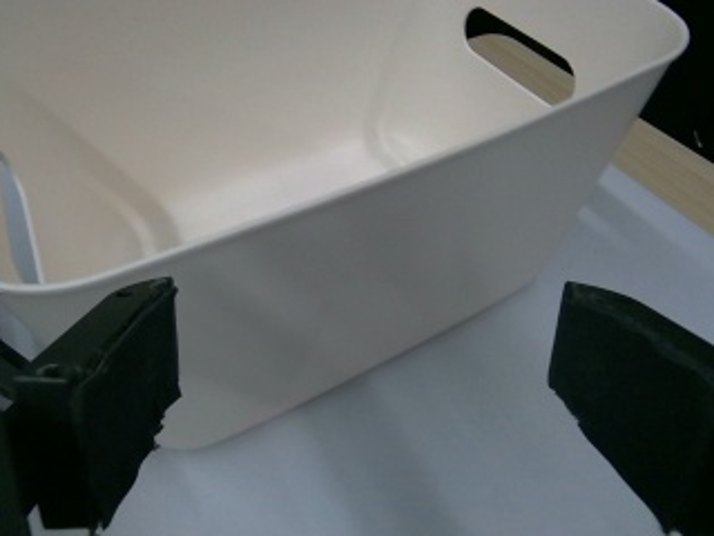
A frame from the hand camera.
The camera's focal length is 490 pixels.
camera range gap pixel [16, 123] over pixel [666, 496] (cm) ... 13.6
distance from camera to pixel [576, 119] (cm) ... 16.6
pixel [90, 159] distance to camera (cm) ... 26.0
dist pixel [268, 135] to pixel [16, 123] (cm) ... 15.0
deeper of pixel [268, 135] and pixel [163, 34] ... pixel [268, 135]
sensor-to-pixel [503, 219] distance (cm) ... 19.4
